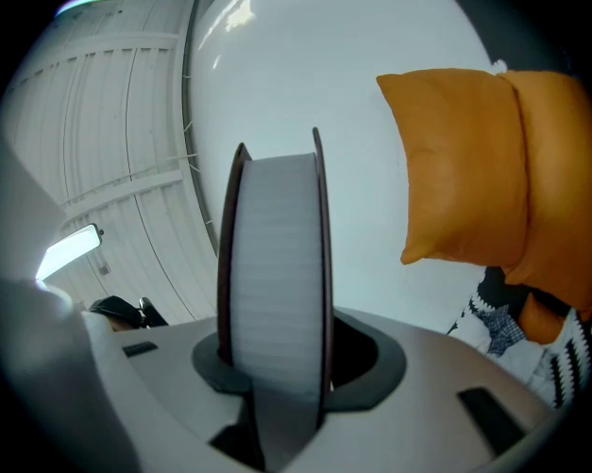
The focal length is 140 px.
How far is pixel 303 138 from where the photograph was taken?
1.636ft

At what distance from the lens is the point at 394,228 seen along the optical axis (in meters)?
0.425

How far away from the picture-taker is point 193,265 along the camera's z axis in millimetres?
1462

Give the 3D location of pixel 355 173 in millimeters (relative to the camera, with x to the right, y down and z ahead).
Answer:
(200, -215, 439)

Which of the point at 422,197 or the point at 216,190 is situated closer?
the point at 422,197

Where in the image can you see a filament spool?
(275, 234)

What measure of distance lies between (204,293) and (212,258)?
54.1 cm

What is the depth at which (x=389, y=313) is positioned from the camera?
545 millimetres

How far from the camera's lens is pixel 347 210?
0.509 meters

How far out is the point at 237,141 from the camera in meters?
0.729

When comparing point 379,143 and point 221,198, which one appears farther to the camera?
point 221,198

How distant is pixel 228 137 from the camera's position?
0.761 m

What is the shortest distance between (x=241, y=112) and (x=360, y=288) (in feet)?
3.633

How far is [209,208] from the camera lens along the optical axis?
1.362m

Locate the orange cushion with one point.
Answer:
(468, 168)

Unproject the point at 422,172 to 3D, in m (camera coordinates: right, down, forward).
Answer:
(0.260, -0.135, 0.222)

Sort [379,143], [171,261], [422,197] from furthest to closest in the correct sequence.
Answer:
1. [171,261]
2. [379,143]
3. [422,197]

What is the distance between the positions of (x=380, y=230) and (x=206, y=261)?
5.978 feet

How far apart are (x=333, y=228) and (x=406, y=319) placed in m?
0.545
